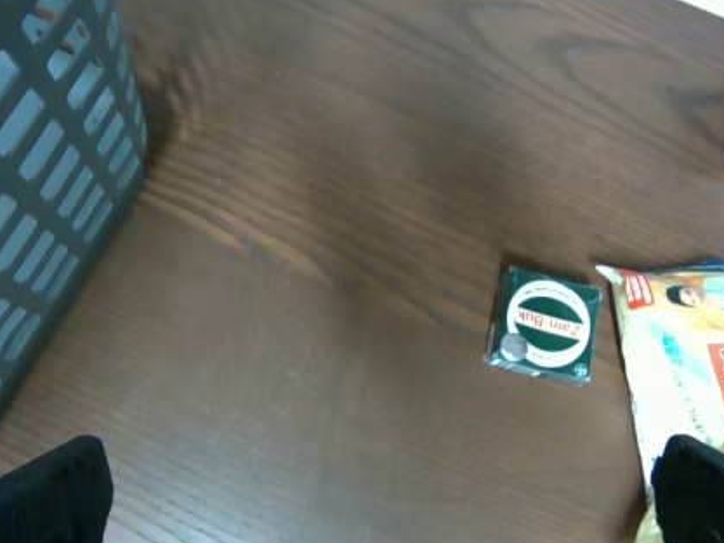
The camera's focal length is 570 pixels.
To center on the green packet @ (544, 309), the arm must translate right.
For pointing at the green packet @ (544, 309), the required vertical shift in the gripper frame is down.
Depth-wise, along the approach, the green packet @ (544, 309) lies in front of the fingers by 9.5in.
